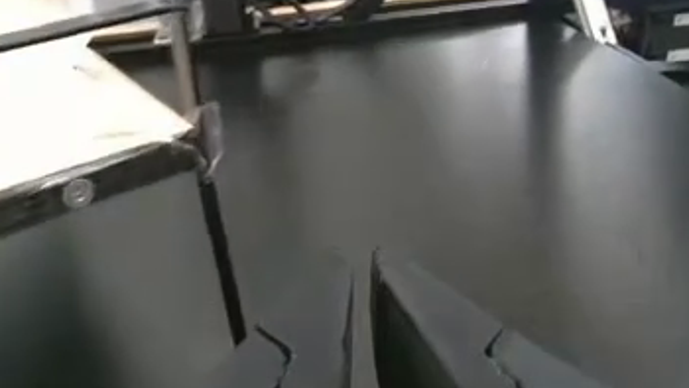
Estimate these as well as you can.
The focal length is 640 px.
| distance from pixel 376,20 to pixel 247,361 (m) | 0.665 |
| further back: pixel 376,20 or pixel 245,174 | pixel 376,20 |
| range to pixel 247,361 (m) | 0.067 |
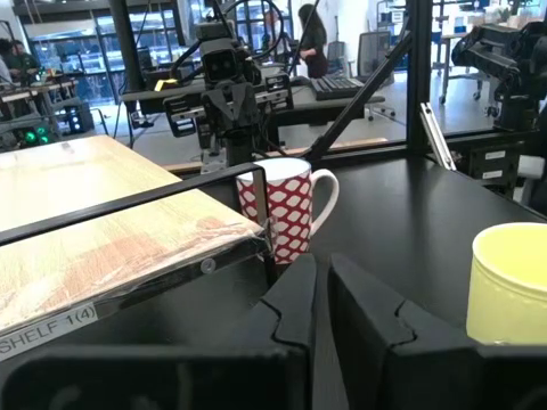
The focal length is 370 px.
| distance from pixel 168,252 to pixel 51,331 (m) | 0.054 |
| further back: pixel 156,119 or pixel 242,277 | pixel 156,119 |
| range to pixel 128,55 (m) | 1.082 |
